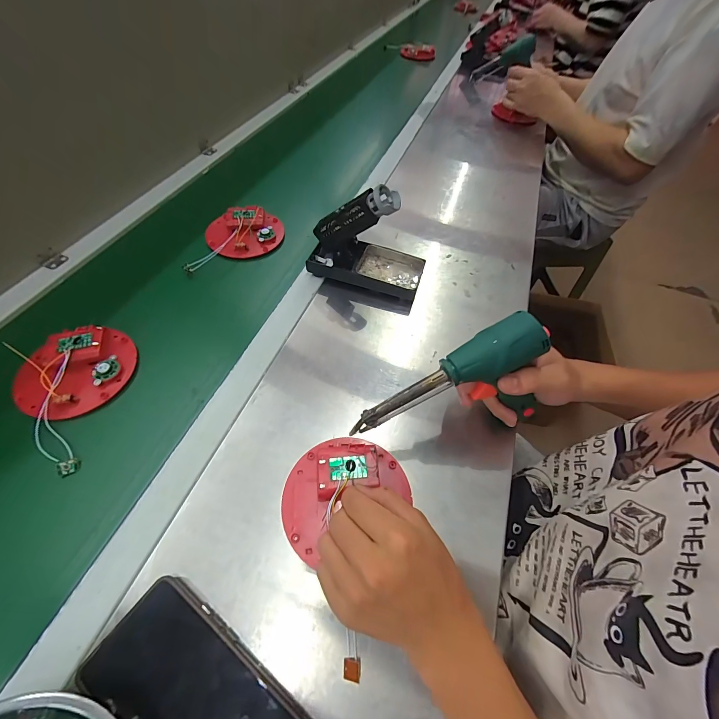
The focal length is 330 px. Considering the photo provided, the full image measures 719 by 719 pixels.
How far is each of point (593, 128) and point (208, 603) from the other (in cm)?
125.9

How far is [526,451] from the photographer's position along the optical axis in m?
0.472

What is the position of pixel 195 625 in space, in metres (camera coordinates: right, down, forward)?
(-0.127, 0.206, 0.253)

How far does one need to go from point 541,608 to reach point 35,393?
543 mm

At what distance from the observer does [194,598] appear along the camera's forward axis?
26.4 cm

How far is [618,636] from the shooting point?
188 millimetres

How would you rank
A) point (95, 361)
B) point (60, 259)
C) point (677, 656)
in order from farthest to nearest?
point (60, 259) → point (95, 361) → point (677, 656)

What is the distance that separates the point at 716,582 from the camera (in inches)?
6.45

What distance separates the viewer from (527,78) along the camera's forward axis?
81.5 centimetres

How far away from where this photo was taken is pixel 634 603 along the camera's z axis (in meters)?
0.190

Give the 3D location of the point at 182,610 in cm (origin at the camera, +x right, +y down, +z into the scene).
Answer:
(-13.9, 19.7, 25.6)

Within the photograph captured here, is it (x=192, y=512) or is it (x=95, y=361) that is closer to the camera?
(x=192, y=512)

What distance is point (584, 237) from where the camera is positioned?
3.131ft

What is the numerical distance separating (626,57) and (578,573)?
1036 millimetres

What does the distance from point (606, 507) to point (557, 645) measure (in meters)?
0.106

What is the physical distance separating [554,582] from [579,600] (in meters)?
0.027

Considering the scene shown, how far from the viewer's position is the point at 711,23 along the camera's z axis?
0.577m

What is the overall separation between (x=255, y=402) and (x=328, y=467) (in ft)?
0.390

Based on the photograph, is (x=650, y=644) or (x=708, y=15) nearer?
(x=650, y=644)

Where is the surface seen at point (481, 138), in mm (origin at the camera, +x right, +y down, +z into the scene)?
(341, -618, 914)

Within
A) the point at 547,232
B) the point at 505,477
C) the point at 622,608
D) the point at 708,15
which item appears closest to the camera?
the point at 622,608

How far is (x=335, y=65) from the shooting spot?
1297mm

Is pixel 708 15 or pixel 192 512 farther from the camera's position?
pixel 708 15
